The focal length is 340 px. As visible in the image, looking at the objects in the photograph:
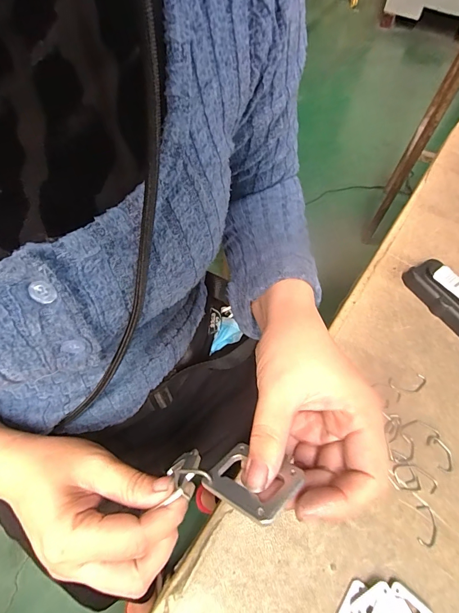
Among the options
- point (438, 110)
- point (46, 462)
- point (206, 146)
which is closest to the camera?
point (206, 146)

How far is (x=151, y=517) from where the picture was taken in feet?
0.62

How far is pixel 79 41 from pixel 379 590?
384mm

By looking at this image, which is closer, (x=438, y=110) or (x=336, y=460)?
(x=336, y=460)

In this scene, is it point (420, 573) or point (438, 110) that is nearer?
point (420, 573)

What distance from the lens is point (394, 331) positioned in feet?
1.25

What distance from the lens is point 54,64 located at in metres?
0.13

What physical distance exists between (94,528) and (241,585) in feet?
0.50

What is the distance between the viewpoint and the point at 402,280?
41.8 cm

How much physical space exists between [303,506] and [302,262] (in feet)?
0.53

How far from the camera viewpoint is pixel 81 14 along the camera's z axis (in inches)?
5.06

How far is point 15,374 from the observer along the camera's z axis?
0.551 ft

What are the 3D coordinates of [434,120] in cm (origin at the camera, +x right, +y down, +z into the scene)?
(62.9, -56.8, 103.9)

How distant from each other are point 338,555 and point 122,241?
0.29m

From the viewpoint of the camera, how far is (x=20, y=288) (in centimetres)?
14.5

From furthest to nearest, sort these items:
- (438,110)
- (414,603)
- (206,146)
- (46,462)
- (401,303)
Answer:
(438,110)
(401,303)
(414,603)
(46,462)
(206,146)

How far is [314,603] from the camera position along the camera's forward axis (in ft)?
0.85

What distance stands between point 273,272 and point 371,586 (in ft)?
0.83

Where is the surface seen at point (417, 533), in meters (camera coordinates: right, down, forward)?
(0.158, 0.191, 0.285)

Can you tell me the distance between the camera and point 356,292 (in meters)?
0.41

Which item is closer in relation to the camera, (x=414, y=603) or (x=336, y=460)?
(x=336, y=460)

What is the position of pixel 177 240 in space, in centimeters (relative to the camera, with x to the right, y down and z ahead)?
(-2.7, -3.4, 17.8)

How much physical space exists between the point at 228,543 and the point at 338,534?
9.2 cm
